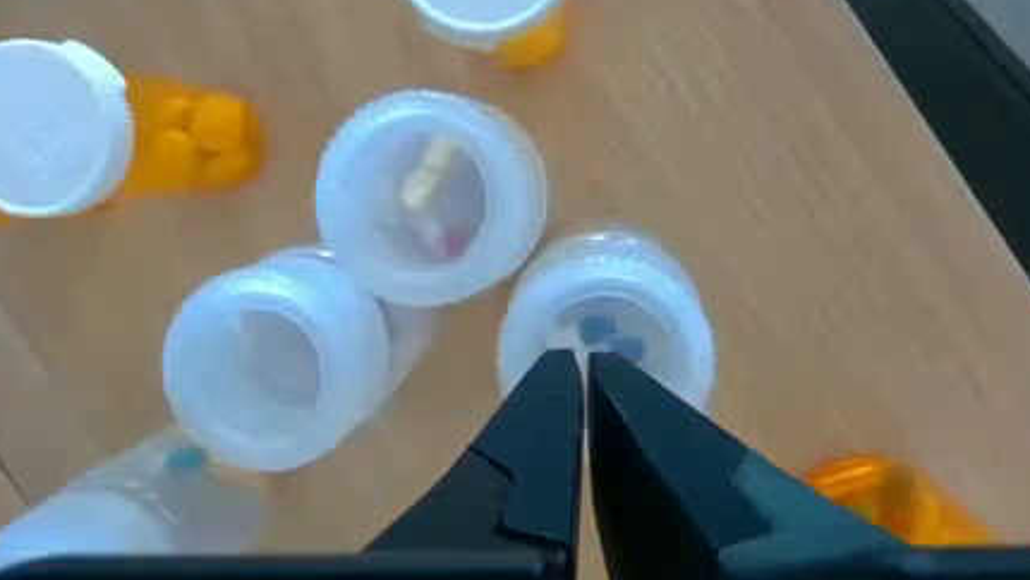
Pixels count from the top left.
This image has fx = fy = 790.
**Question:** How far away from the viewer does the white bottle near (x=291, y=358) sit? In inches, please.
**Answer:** 5.0 in

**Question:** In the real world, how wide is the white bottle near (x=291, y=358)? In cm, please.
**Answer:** 3.3 cm

